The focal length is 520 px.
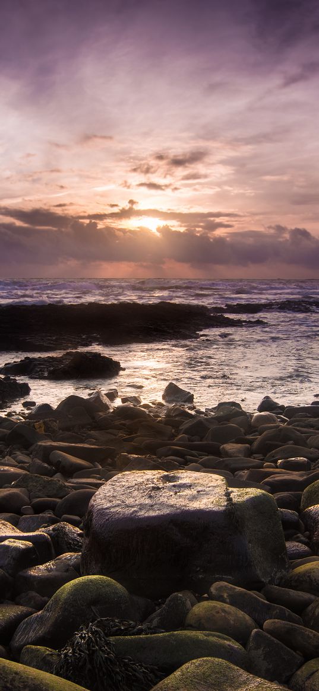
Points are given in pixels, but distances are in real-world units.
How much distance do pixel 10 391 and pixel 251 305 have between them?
25.9 metres

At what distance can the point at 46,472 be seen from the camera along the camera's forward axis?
4.87 m

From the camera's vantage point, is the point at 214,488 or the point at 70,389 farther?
the point at 70,389

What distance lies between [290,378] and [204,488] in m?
7.64

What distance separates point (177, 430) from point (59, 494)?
2.69 metres

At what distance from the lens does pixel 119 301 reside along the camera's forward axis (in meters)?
36.2

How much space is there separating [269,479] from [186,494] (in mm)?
1505

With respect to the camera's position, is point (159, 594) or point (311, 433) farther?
point (311, 433)

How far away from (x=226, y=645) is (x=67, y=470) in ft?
10.3

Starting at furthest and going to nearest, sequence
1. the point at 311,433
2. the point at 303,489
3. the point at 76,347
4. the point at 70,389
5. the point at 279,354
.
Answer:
the point at 76,347 > the point at 279,354 > the point at 70,389 > the point at 311,433 > the point at 303,489

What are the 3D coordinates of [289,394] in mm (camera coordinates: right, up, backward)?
(2225, -847, -8906)

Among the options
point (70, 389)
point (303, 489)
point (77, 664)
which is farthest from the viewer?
point (70, 389)

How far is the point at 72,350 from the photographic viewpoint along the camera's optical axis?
15.8 m

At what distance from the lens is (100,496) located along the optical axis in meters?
3.04

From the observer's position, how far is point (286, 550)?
116 inches

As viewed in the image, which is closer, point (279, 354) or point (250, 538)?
point (250, 538)

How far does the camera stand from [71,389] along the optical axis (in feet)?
32.5

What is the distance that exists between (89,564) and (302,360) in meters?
10.4

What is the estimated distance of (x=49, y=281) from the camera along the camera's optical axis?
235 ft

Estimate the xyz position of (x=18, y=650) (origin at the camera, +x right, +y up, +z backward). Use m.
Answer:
(-0.62, -1.34, -2.27)

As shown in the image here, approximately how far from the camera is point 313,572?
267 cm

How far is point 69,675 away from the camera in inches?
77.8

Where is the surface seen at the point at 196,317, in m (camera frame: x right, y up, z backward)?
(1.84, 1.40, -25.45)
